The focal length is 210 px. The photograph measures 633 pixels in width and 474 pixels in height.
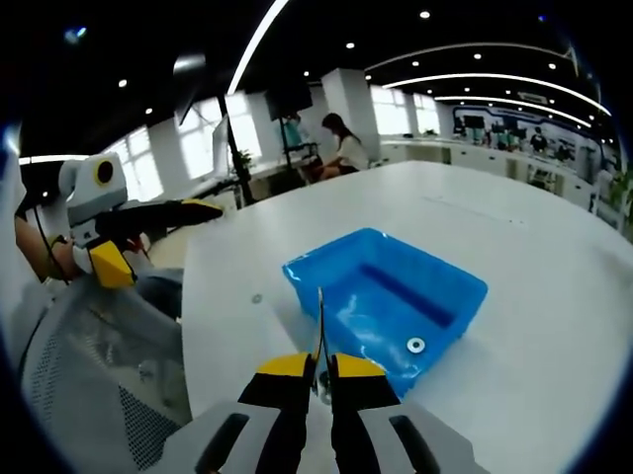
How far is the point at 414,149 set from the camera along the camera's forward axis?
2653 mm

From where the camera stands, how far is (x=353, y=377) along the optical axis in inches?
2.95

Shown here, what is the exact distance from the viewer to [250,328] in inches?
8.55

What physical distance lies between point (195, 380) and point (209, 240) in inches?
15.90

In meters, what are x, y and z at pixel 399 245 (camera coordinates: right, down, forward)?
(0.086, -0.008, 0.215)

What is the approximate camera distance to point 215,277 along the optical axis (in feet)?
1.06

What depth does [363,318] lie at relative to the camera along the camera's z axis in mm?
201

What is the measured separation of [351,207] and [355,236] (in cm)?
25.4

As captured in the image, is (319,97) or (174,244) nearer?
(174,244)

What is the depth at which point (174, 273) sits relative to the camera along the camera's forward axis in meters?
0.70

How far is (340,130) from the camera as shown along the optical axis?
185.2 cm

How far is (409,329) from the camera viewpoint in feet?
0.57

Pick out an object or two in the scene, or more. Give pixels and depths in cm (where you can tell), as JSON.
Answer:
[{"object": "blue container", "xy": [396, 286], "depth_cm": 22.6}, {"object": "tweezers", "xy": [321, 307]}]

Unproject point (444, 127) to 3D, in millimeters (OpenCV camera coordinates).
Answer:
(4022, -4030, 4916)

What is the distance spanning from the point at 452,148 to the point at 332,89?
2688 millimetres

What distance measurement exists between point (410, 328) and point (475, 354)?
71 mm

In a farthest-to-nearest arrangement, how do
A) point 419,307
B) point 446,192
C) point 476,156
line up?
point 476,156 → point 446,192 → point 419,307

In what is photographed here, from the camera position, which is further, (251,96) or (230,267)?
(251,96)
